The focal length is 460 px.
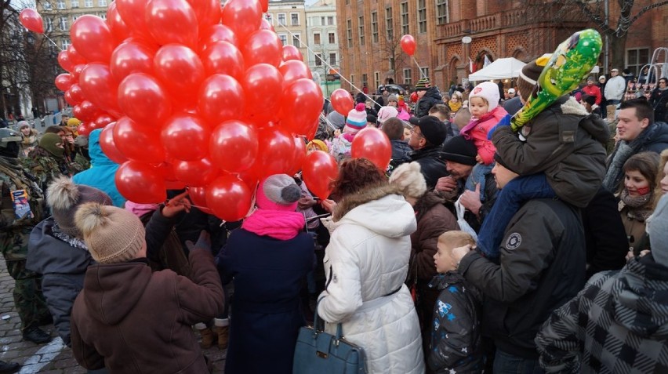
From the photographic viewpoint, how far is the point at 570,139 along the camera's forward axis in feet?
7.02

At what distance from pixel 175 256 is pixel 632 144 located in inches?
160

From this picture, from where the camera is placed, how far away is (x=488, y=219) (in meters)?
2.50

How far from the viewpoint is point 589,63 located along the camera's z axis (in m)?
2.07

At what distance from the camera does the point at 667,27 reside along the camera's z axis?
68.2 feet

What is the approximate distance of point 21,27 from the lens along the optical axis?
20.7 metres

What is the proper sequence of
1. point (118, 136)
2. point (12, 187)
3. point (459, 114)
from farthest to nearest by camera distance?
point (459, 114)
point (12, 187)
point (118, 136)

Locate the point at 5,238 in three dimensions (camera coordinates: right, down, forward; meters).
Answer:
(-3.37, 0.53, 4.77)

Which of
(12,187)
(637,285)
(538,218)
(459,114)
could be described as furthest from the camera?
(459,114)

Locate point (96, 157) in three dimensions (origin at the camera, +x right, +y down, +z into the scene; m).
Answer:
(-2.26, -0.28, 4.43)

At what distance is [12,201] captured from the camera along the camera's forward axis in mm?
4742

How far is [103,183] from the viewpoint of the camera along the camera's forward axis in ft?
13.8

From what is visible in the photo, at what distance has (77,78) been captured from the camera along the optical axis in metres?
4.53

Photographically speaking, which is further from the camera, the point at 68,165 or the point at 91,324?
the point at 68,165

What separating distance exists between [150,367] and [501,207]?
6.40 ft

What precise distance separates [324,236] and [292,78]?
5.93ft

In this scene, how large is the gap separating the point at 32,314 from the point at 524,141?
16.7 feet

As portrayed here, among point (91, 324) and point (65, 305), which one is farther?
point (65, 305)

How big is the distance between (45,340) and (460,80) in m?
29.7

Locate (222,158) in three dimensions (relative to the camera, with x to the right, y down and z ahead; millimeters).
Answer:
(-625, -158, 2600)

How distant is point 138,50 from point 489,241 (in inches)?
88.7

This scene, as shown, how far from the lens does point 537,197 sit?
89.8 inches
